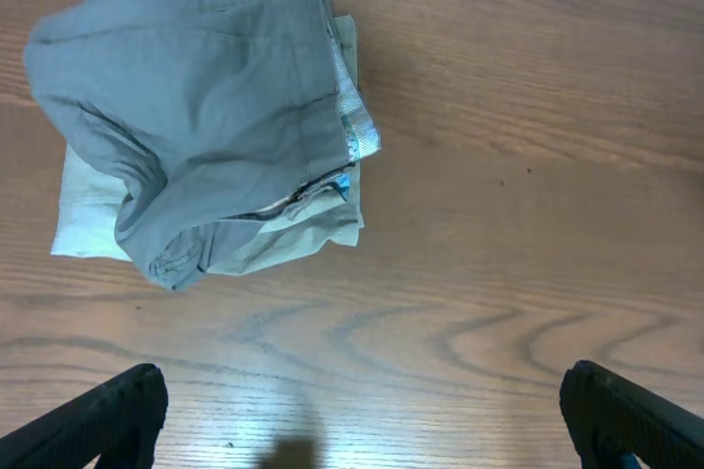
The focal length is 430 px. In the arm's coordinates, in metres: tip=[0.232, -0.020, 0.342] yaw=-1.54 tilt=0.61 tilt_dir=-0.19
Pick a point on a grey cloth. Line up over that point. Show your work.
Grey cloth: pixel (184, 86)
Spot straight below the gripper: (312, 313)
Offset right in the image ~ -0.124 m
Offset up in the image ~ 0.207 m
Image right, in the arm's axes = (cos(yaw), sin(yaw)) = (cos(-1.54), sin(-1.54)) = (0.031, -1.000)
Image up, in the arm's axes = (-sin(yaw), cos(yaw)) = (1.000, 0.031)
Move = offset right * image right + offset up * image up = -0.124 * (0.031, -1.000) + 0.207 * (1.000, 0.031) = (0.203, 0.130) m
New position = tip + move = (0.232, -0.020) + (0.203, 0.130) = (0.435, 0.110) m
Distance to move = sqrt(0.203**2 + 0.130**2) = 0.241 m
Lined up before the move (within 0.02 m)? 0.241 >= 0.02, so no
